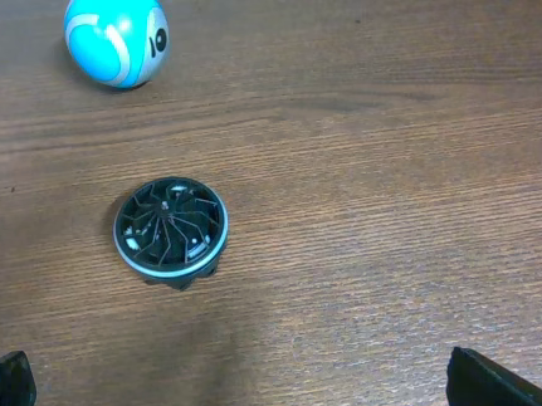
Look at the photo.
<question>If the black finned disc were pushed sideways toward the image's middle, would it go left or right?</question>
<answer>Right.</answer>
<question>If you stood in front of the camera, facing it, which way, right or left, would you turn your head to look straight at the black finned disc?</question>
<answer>Right.</answer>
